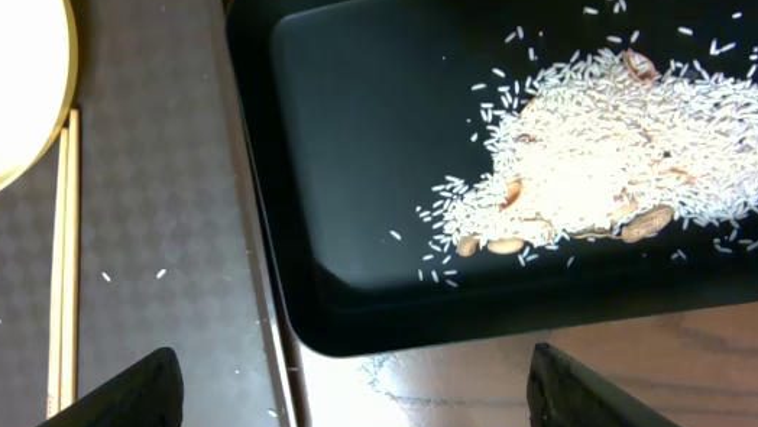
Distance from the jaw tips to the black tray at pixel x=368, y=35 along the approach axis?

About 19.0 centimeters, forward only.

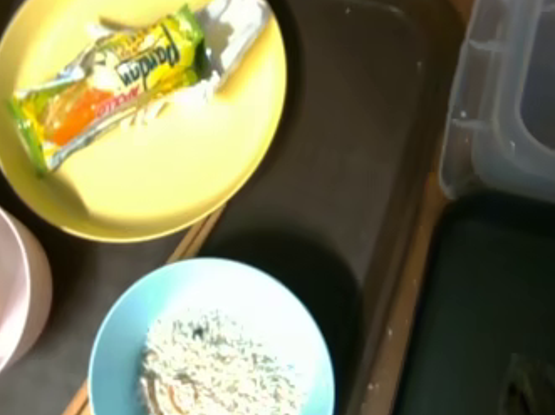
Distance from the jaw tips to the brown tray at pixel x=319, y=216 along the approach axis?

About 20.3 centimeters, forward only.

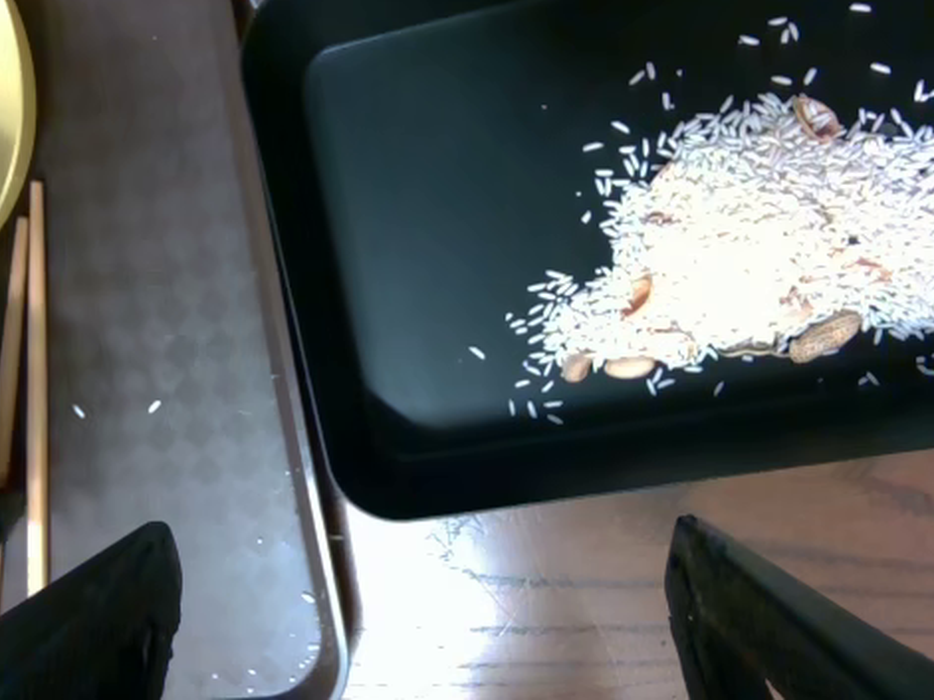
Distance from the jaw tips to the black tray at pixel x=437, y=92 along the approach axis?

About 18.8 centimeters, forward only.

